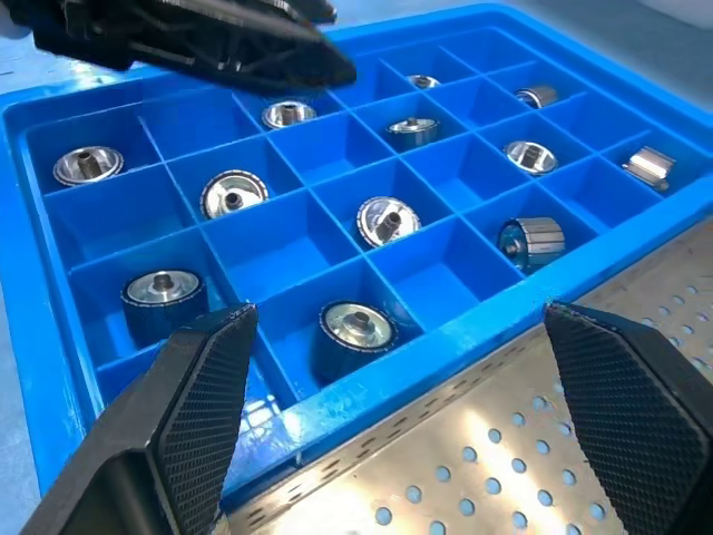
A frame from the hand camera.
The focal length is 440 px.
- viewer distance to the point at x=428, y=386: 16.0 cm.
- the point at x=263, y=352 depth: 17.8 cm.
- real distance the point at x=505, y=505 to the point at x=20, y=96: 30.0 cm.
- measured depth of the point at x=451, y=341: 16.0 cm.
